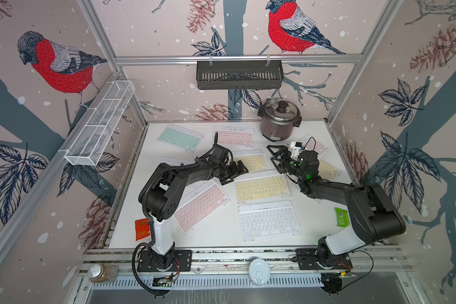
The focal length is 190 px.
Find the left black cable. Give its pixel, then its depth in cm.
(135, 253), 70.9 cm
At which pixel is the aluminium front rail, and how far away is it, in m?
(382, 260), 0.763 m
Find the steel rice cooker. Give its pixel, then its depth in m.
(280, 116), 0.999 m
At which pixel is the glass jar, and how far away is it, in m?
(107, 272), 0.673 m
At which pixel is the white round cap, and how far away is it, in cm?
(259, 271), 67.7 cm
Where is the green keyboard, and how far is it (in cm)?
(188, 140), 113.7 cm
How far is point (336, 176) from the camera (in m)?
0.984
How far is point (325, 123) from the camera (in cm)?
124.8
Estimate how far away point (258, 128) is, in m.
1.190
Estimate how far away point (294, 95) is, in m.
1.141
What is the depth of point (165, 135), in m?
1.169
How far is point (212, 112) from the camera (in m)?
1.238
